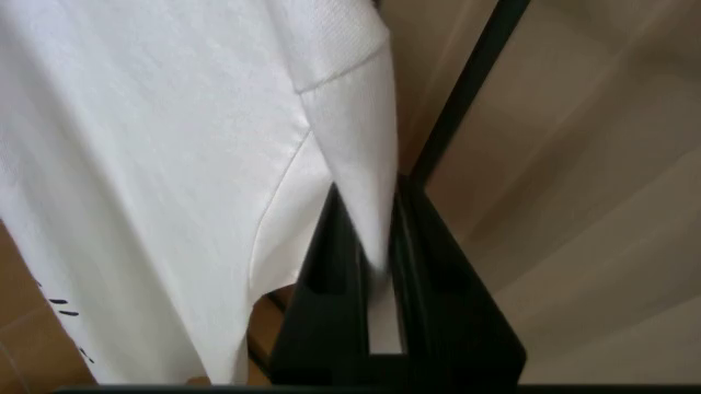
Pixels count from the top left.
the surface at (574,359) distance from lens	0.675 m
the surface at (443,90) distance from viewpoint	0.608 m
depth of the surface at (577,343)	0.649 m
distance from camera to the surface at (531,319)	0.698 m
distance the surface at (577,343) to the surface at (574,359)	0.051 m
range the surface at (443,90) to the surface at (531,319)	0.479 m
